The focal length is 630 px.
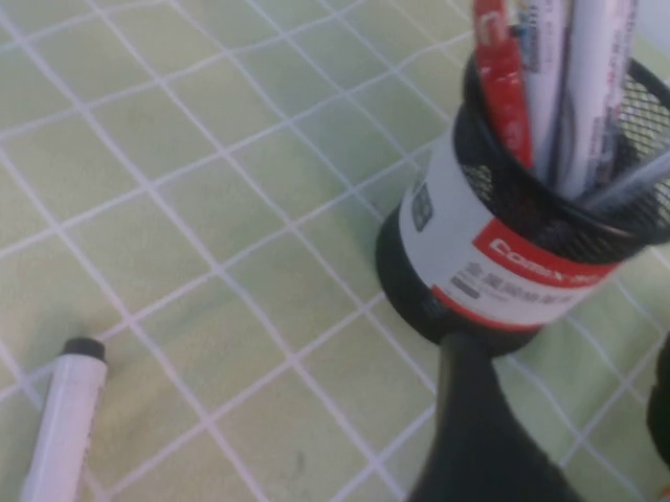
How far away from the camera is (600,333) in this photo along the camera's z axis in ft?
0.963

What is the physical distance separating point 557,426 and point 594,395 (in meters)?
0.025

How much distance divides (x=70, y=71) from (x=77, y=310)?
0.119m

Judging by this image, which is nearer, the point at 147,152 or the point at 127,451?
the point at 127,451

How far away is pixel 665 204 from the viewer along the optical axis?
0.712 ft

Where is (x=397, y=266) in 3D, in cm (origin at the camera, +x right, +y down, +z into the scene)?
(3.0, 0.3, 26.5)

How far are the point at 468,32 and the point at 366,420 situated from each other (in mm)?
249

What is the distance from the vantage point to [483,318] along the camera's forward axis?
24.8 cm

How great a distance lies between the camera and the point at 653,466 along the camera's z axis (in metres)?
0.264

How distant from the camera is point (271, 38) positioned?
331 mm

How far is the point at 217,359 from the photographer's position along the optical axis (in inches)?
9.33

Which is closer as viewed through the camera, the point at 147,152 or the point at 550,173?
the point at 550,173

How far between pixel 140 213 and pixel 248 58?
0.110m

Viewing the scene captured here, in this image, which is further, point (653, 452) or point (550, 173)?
point (653, 452)

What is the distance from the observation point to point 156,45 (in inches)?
12.10

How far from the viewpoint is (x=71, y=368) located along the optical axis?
8.12 inches

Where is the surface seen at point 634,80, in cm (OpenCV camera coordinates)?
(11.6, -6.7, 24.0)
